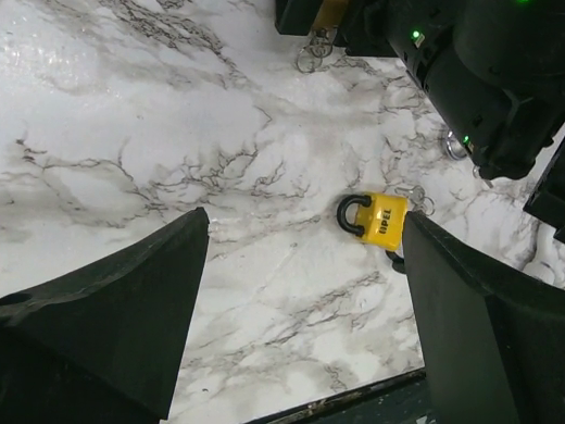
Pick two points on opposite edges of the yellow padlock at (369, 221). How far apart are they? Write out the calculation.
Actual span ≈ 4.2 cm
Opposite edges: (365, 242), (376, 194)
Apparent span = sqrt((376 - 365)^2 + (242 - 194)^2) = 49 px
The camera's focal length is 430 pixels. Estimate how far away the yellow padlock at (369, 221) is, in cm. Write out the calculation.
Depth = focal length * actual span / apparent span = 430 * 4.2 / 49 = 36.9 cm
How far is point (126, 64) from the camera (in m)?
0.264
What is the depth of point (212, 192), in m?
0.307
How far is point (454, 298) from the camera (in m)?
0.096
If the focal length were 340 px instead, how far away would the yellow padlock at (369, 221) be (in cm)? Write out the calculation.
Depth = focal length * actual span / apparent span = 340 * 4.2 / 49 = 29.1 cm
